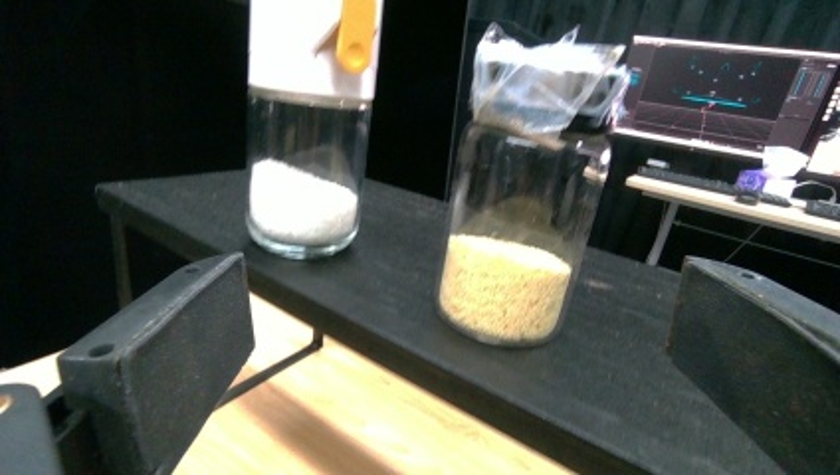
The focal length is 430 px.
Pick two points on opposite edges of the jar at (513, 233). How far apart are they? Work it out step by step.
Physical size ≈ 5.4 cm
Opposite edges: (448, 223), (585, 245)
Apparent size = √((585 − 448)² + (245 − 223)²) = 139 px
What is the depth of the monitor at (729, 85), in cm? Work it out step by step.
Physical size ≈ 36.2 cm
Opposite edges: (723, 155), (733, 45)
Apparent size = √((733 − 723)² + (155 − 45)²) = 110 px
Depth = focal length × physical size / apparent size = 430 × 36.2 / 110 = 141.5 cm
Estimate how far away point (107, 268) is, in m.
1.06
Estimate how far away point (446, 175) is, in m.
1.42
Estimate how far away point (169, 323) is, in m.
0.07
